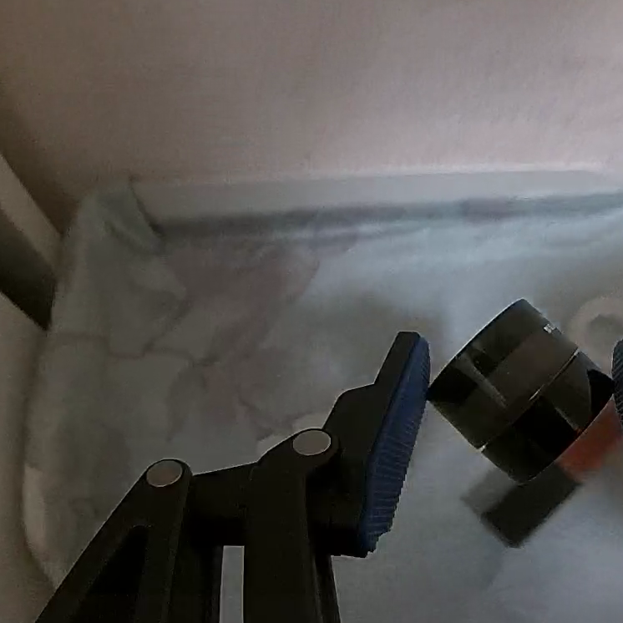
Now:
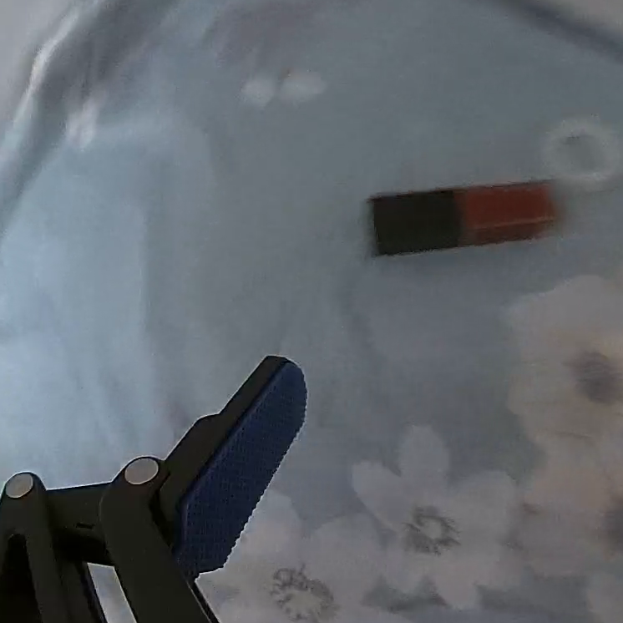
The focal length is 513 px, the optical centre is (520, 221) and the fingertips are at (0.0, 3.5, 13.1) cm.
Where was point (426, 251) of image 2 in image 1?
[548, 516]
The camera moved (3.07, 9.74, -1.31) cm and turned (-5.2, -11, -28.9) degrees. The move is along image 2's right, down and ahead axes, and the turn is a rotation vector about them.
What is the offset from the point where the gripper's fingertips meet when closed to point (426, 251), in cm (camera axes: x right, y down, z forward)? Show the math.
In image 1: (548, 516)
Lens distortion: too large to triangulate
Estimated depth ≈ 21.2 cm
Right of the camera = (x − centre x) × depth / focal length = (426 − 520) × 21.2 / 513 = -3.9 cm
Down from the camera = (y − centre y) × depth / focal length = (251 − 221) × 21.2 / 513 = 1.2 cm
Offset = (right, down, depth) − fingertips = (-3.9, 1.2, 21.2) − (0.0, 3.5, 13.1) = (-3.9, -2.3, 8.1) cm
Between the fingers? no
